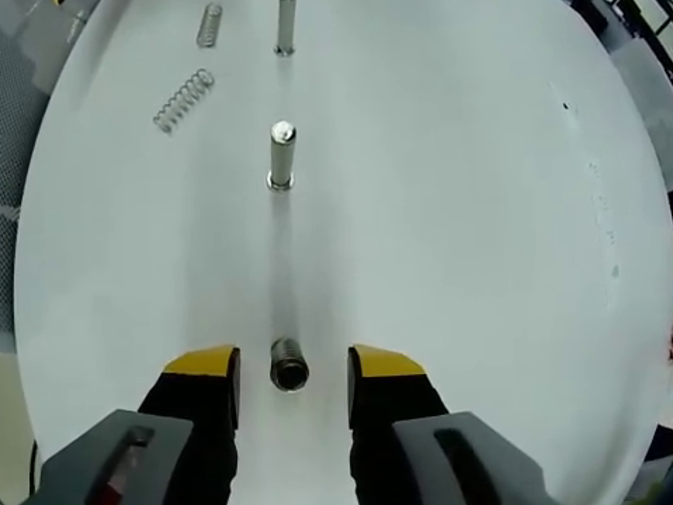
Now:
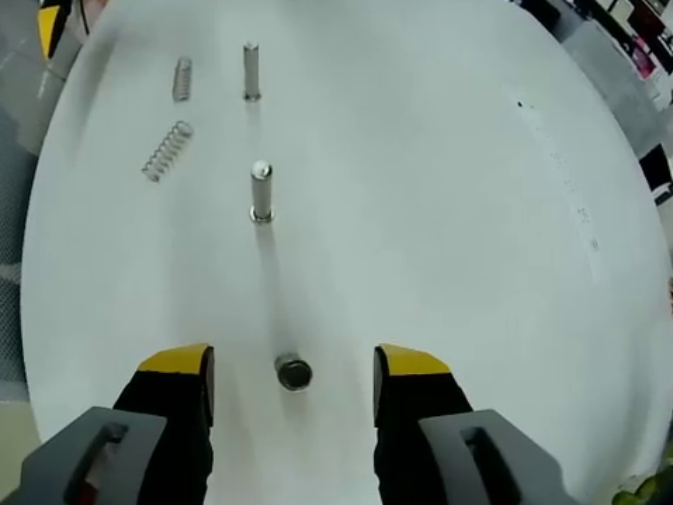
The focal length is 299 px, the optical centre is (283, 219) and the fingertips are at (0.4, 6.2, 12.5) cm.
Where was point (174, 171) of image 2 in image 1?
[188, 122]
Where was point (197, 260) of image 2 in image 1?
[203, 223]
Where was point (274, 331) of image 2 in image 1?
[277, 311]
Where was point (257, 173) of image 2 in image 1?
[278, 136]
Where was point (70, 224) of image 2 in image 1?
[74, 170]
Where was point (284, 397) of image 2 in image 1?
[278, 390]
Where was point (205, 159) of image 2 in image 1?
[224, 113]
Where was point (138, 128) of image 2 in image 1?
[155, 74]
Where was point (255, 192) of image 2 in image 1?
[274, 156]
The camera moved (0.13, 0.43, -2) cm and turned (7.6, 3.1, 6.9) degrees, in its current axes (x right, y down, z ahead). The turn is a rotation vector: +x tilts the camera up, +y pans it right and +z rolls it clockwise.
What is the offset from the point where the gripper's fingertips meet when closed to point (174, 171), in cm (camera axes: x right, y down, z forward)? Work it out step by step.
Same point in image 1: (188, 122)
Lens distortion: small
Corrected for the turn = (188, 122) rotated by (-7.6, -3.1, -6.9) degrees = (165, 176)
Parallax in x = 165 - 174 = -9 px, too small to triangulate
Depth by eye ≈ 21.5 cm
Right of the camera ≈ -8.4 cm
Down from the camera ≈ -3.7 cm
Offset = (right, down, depth) - fingertips = (-8.4, -3.7, 21.5) - (0.4, 6.2, 12.5) = (-8.8, -9.9, 9.0) cm
Would the fingertips close on that exact spot? no
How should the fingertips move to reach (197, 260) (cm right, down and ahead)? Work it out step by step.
Same point in image 1: (203, 223)
Lens distortion: too large to triangulate
Depth by eye ≈ 18.9 cm
Right of the camera ≈ -5.7 cm
Down from the camera ≈ 2.7 cm
Offset = (right, down, depth) - fingertips = (-5.7, 2.7, 18.9) - (0.4, 6.2, 12.5) = (-6.1, -3.5, 6.4) cm
Would the fingertips close on that exact spot? no
